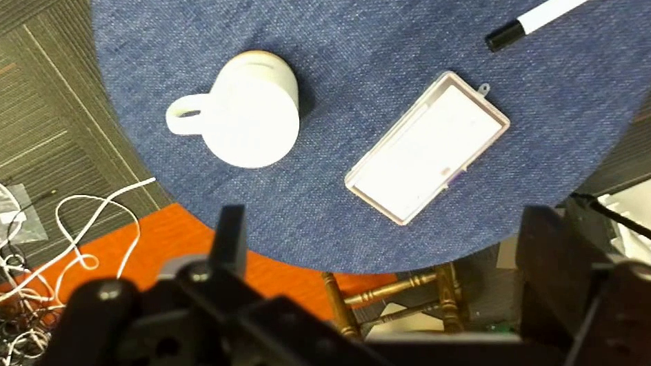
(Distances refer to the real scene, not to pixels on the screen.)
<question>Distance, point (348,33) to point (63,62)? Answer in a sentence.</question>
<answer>A string stretched from point (348,33) to point (63,62) would measure 1037 mm.</answer>
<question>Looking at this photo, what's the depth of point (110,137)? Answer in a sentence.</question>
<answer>Point (110,137) has a depth from the camera of 1367 mm.</answer>
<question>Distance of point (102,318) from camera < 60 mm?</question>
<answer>No</answer>
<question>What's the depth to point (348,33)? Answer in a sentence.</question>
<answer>From the lens, point (348,33) is about 521 mm away.</answer>
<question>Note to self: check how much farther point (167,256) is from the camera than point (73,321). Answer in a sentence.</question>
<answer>The depth gap between point (73,321) and the farther point (167,256) is 1477 mm.</answer>
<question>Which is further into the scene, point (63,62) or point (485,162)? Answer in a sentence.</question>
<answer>Of the two, point (63,62) and point (485,162), the farther is point (63,62).</answer>
